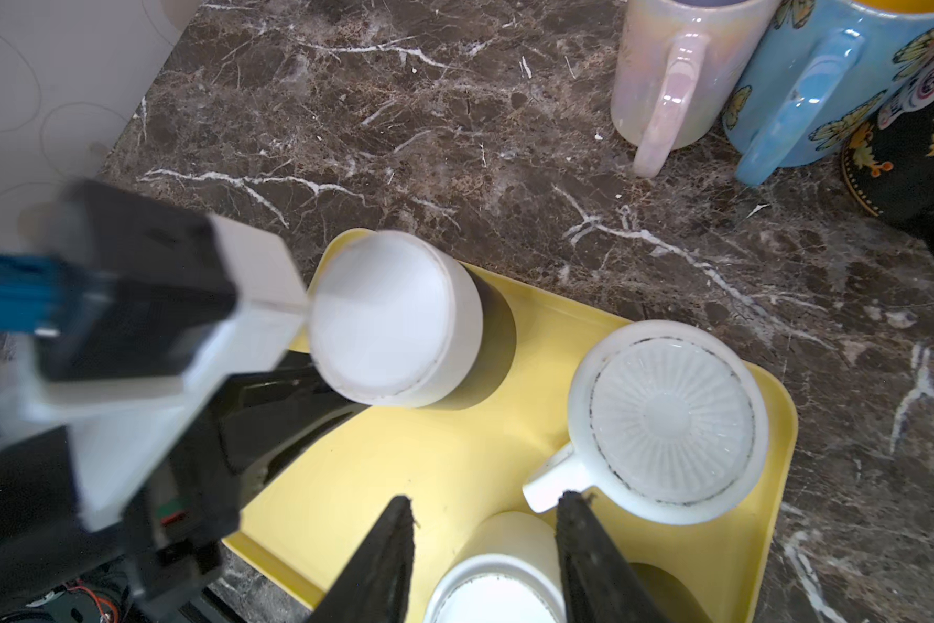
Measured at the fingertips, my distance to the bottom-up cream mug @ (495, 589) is four inches.
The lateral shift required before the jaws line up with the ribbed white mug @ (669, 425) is four inches right.
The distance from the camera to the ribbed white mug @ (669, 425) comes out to seven inches.
